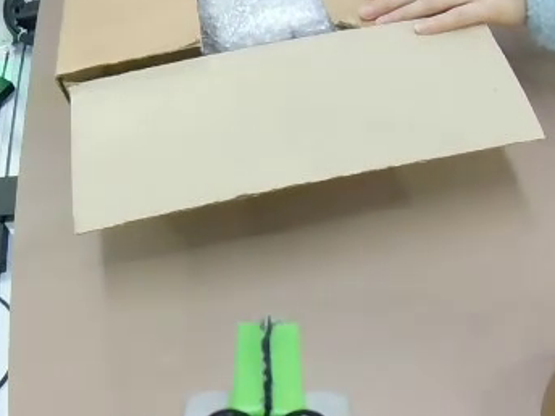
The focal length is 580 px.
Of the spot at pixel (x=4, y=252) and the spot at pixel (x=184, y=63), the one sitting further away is the spot at pixel (x=4, y=252).
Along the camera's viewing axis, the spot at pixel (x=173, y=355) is 406 millimetres out.
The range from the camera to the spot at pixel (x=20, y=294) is 439 millimetres.
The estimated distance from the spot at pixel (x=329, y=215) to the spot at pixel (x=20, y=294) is 263 millimetres.
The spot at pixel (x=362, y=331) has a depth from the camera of 408 millimetres.
